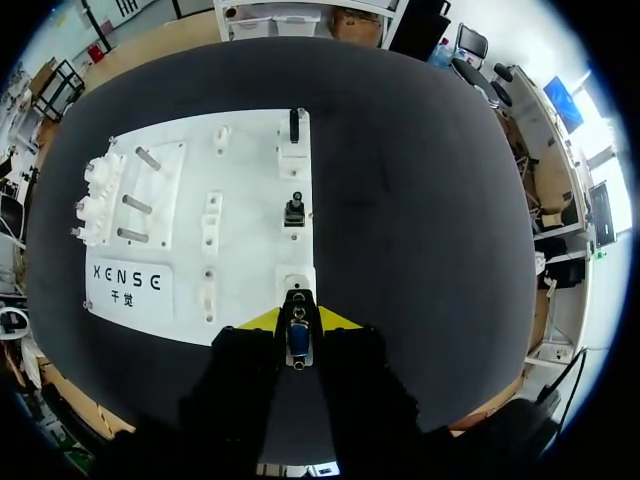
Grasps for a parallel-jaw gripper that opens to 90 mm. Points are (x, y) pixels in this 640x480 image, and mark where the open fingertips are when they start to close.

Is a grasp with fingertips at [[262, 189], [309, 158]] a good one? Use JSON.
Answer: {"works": false, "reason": "misses"}

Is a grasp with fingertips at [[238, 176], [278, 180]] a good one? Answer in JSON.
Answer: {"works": false, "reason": "misses"}

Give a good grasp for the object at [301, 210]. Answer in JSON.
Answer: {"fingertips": [[273, 214], [316, 217]]}

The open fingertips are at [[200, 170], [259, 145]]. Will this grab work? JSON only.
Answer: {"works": false, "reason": "misses"}

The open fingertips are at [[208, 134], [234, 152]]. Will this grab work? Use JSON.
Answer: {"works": true}

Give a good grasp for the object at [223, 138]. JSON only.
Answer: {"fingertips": [[208, 141], [237, 140]]}

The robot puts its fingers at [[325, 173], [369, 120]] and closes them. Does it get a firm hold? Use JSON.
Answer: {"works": false, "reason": "misses"}

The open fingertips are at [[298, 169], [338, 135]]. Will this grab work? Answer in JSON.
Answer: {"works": false, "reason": "misses"}

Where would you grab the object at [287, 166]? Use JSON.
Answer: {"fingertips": [[273, 154], [314, 122]]}

